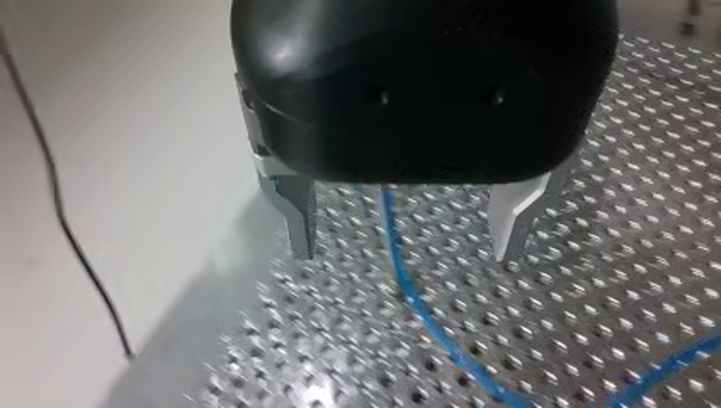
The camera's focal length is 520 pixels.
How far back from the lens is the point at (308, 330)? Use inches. 13.1 inches
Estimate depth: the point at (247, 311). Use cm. 34.5 centimetres
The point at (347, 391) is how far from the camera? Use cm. 30.9 centimetres
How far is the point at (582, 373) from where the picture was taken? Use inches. 11.7 inches
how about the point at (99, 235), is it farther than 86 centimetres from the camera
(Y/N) N
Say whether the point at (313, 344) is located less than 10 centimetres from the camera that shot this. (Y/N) N
